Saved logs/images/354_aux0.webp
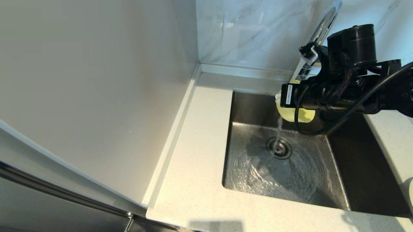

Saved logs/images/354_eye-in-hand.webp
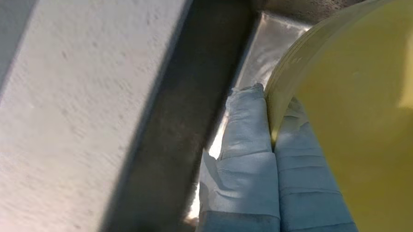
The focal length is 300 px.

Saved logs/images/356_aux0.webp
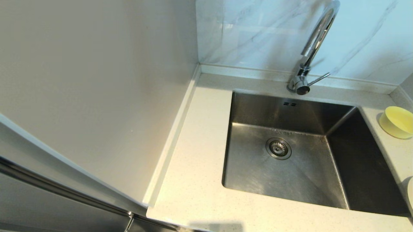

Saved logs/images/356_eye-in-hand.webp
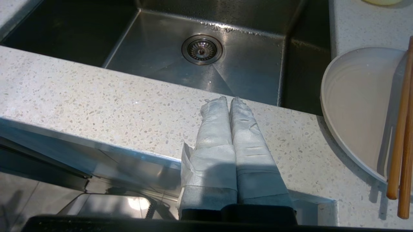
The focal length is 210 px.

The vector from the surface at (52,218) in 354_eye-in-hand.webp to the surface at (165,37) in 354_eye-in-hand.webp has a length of twenty centimetres.
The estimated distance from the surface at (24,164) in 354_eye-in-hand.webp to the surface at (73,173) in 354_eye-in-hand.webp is five centimetres.
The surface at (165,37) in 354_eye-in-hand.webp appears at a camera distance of twenty-eight centimetres.
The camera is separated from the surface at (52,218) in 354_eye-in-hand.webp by twenty-nine centimetres.
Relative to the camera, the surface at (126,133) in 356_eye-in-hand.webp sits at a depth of twenty-four centimetres.
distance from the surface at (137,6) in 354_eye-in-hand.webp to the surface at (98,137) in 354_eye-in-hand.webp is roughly thirteen centimetres
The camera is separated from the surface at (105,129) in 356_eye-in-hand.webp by twenty-four centimetres.
